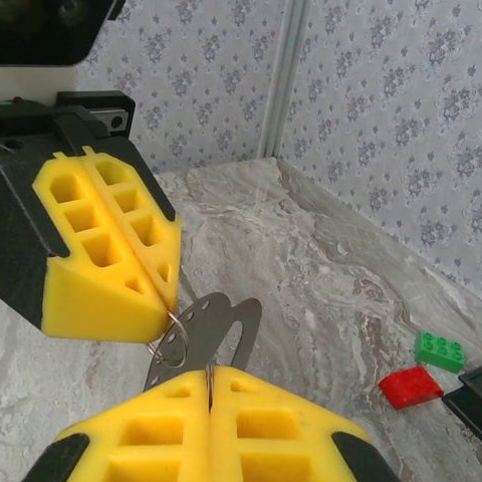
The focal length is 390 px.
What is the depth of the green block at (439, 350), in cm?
48.8
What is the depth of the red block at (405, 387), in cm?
43.8
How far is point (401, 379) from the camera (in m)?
0.42
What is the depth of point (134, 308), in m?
0.12
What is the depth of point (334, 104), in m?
0.78
